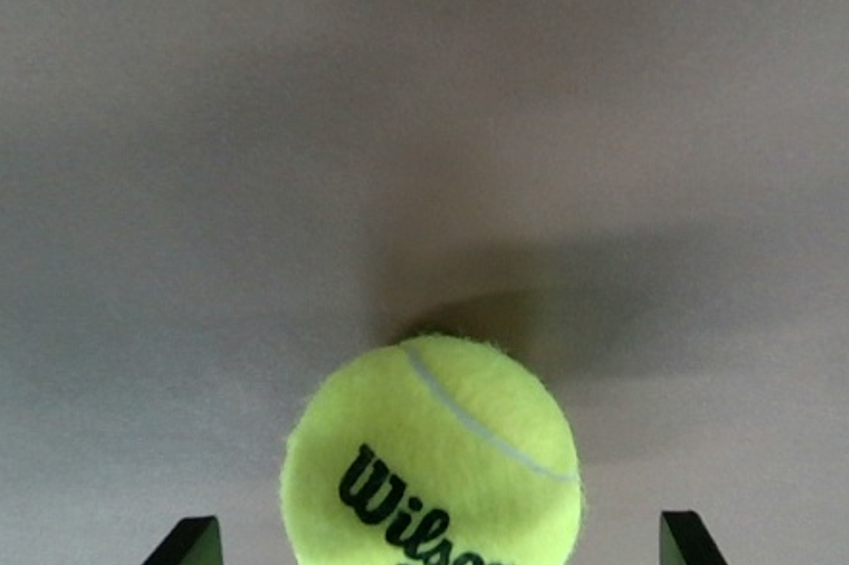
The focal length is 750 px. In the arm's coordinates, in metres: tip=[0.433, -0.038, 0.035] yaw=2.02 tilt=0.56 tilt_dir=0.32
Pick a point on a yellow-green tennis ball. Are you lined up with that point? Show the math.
Yellow-green tennis ball: at (433, 502)
Going straight down, the gripper lands at: (441, 525)
Gap right in the image: about 0.001 m
Gap up in the image: about 0.024 m
Image right, in the arm's axes = (cos(yaw), sin(yaw)) = (cos(2.02), sin(2.02)) = (-0.434, 0.901)
Image up, in the arm's axes = (-sin(yaw), cos(yaw)) = (-0.901, -0.434)
Move = gap right * image right + gap up * image up = 0.001 * (-0.434, 0.901) + 0.024 * (-0.901, -0.434) = (-0.022, -0.010) m
New position = tip + move = (0.433, -0.038) + (-0.022, -0.010) = (0.411, -0.048) m
Distance to move = sqrt((-0.022)^2 + (-0.010)^2) = 0.024 m
Lined up (within 0.02 m)? 0.024 >= 0.02, so no
